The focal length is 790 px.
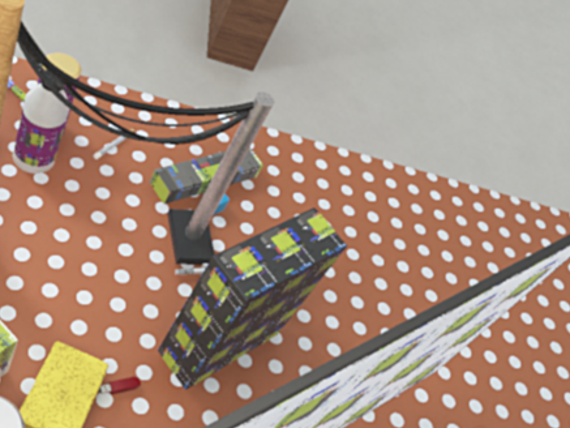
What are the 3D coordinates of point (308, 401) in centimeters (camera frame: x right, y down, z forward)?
(1.7, 13.3, 56.9)

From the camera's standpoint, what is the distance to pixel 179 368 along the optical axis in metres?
0.977

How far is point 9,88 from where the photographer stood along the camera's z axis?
3.798 feet

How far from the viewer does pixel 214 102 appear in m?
2.261

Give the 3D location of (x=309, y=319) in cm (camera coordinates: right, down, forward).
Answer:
(3.5, 14.9, 113.0)

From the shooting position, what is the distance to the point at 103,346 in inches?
38.41

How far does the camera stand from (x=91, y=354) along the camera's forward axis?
3.160 ft

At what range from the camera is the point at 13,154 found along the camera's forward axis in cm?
108.5

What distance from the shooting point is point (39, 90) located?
3.272ft

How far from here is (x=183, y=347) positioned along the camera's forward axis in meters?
0.954
